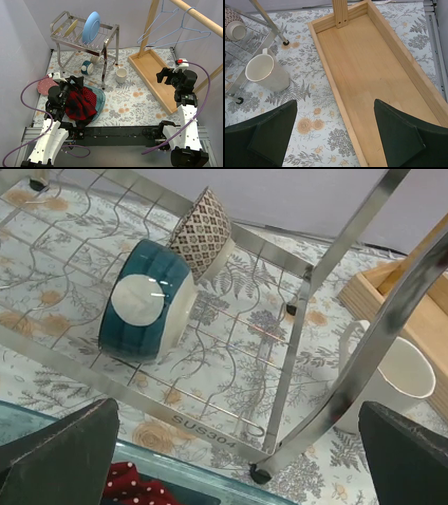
Compared with the fingertips, the small patterned cup at (200, 230) sits off to the side by 4.2 centimeters left.
For the fingers to line up with the ribbed teal bowl at (146, 300), the hand should shift 7.8 centimeters left.
